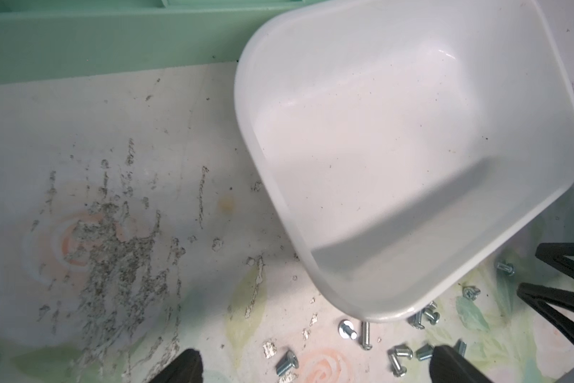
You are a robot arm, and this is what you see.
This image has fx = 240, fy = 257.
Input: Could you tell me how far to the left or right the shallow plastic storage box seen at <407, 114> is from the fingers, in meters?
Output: Right by 0.080 m
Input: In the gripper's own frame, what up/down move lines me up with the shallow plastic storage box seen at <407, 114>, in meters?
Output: Up by 0.063 m
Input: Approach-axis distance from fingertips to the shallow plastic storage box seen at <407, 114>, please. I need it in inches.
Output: Roughly 6.6 in
